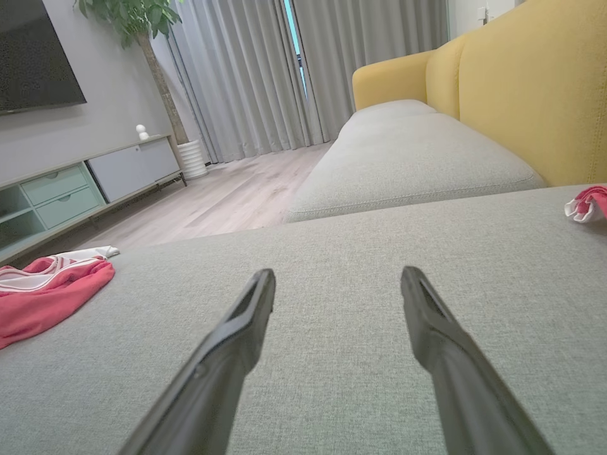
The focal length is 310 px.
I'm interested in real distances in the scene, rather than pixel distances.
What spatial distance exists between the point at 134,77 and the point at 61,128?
105.2cm

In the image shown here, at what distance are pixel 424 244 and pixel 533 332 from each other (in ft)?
0.476

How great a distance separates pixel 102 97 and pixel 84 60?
11.53 inches

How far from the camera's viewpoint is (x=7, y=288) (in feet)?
1.382

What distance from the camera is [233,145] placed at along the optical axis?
4044 mm

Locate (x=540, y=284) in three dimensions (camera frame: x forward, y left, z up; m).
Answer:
(0.230, -0.191, -0.045)

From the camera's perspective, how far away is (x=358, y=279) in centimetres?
29.5

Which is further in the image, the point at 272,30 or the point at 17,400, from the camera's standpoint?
the point at 272,30

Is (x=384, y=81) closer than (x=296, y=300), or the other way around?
(x=296, y=300)

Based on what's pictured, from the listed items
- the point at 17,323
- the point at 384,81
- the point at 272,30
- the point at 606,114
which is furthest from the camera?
the point at 272,30

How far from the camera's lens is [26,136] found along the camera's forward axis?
88.82 inches

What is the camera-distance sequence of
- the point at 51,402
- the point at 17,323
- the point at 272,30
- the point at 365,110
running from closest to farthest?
the point at 51,402 → the point at 17,323 → the point at 365,110 → the point at 272,30

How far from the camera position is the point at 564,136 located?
0.535 m

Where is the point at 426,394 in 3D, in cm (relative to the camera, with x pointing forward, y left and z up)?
(17.8, -7.5, -10.3)

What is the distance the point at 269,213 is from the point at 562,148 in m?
1.455

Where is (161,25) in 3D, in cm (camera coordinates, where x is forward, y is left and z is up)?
(301.0, 126.2, 180.4)

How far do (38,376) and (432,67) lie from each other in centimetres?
247.0

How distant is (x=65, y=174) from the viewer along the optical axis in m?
2.120

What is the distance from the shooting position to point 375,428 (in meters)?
0.171

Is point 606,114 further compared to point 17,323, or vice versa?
point 606,114

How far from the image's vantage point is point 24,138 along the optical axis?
224.8 centimetres

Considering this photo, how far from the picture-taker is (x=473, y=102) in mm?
1159

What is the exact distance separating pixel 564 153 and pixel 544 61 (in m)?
0.197
